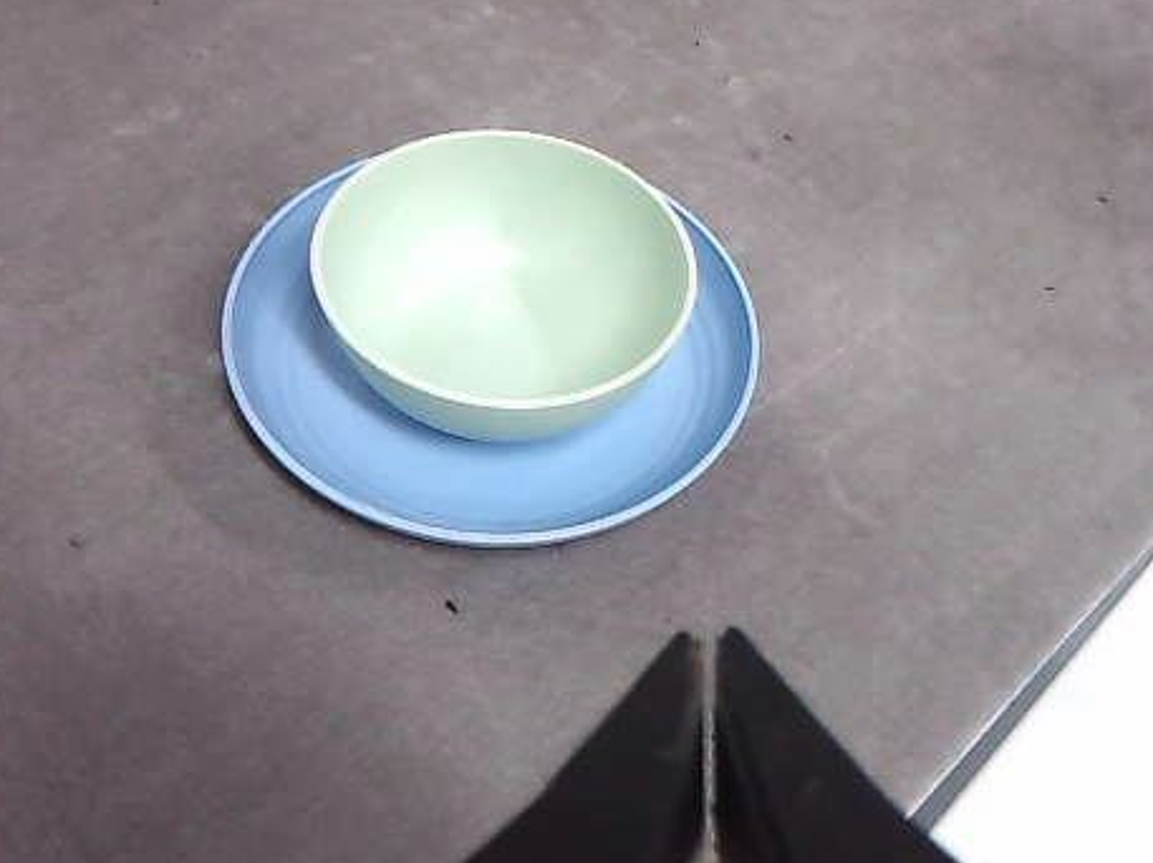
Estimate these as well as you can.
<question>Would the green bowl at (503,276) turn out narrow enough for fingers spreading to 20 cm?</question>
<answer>yes</answer>
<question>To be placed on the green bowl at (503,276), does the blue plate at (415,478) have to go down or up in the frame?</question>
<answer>up</answer>
